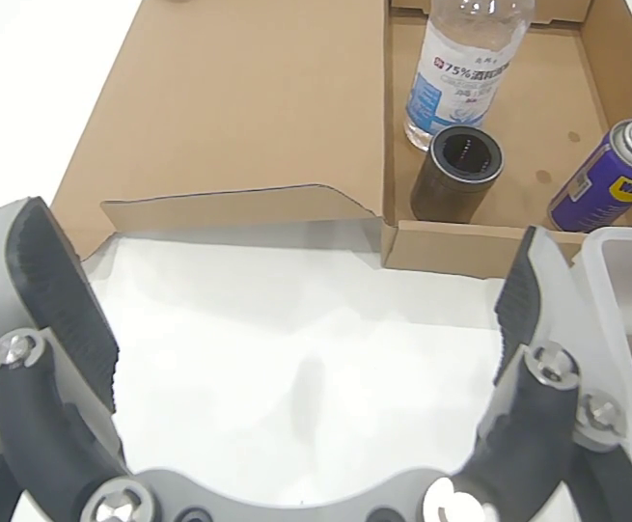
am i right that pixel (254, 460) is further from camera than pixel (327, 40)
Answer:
no
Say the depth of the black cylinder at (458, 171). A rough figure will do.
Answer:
It's about 308 mm away.
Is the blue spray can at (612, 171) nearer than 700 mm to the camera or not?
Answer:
yes
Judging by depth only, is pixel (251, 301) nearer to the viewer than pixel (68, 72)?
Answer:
yes
